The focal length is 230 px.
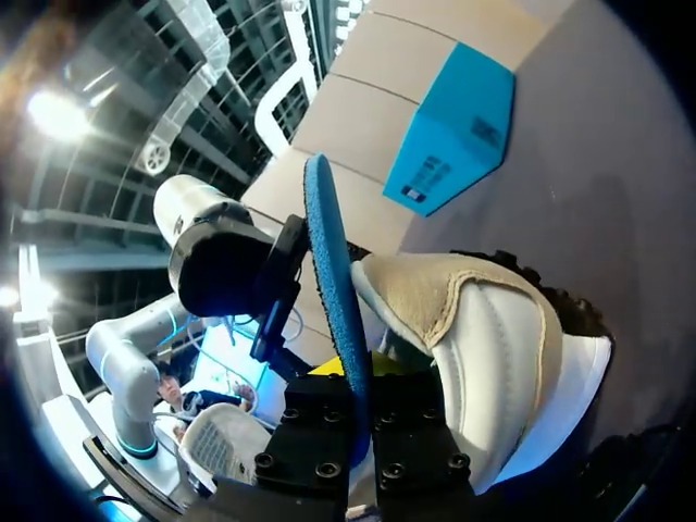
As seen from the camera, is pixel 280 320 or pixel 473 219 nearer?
pixel 280 320

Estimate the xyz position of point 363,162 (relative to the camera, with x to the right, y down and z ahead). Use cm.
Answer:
(0.5, -88.6, 179.2)

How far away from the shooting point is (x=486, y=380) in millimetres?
62

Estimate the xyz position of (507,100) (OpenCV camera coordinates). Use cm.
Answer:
(25.5, -29.6, 26.2)

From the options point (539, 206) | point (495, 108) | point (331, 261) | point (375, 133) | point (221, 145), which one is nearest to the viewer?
point (331, 261)

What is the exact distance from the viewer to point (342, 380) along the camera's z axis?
84 millimetres

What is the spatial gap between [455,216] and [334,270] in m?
0.35

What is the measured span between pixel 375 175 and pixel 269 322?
185.7 centimetres

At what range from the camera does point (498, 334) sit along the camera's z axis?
0.07m

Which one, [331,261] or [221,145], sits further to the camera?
[221,145]

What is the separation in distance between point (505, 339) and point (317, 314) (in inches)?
71.98

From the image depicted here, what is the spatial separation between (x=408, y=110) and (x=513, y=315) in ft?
6.75

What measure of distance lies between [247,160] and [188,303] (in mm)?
6027

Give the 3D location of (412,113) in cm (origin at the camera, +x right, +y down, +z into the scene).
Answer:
(42.0, -130.7, 159.5)

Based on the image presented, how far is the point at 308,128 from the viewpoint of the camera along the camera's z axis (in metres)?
1.70

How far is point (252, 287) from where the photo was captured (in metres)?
0.17

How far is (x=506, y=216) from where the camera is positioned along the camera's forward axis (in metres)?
0.21

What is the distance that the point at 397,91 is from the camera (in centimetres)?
152.4

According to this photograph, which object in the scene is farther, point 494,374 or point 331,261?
point 331,261

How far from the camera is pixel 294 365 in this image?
0.17 metres

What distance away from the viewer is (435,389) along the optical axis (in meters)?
0.08

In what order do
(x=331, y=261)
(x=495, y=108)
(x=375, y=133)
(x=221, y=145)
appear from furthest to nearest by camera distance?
(x=221, y=145) > (x=375, y=133) > (x=495, y=108) > (x=331, y=261)

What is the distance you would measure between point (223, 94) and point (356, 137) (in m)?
3.93
